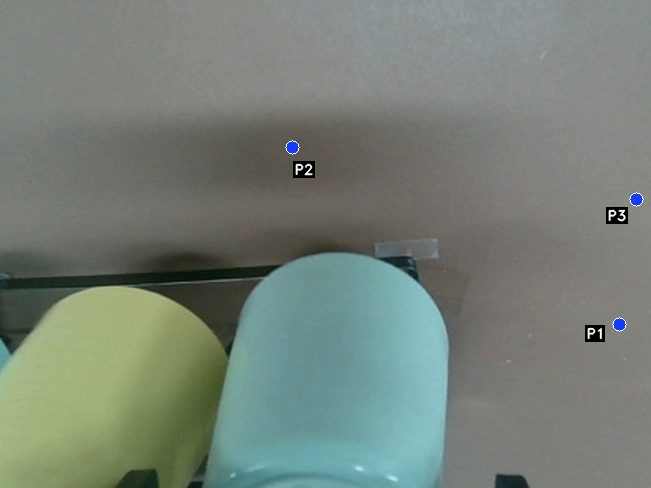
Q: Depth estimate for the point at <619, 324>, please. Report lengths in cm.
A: 28.0 cm
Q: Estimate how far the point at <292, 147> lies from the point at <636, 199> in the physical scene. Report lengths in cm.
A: 16.3 cm
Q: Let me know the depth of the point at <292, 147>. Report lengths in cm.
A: 26.7 cm
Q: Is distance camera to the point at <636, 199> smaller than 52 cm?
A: yep
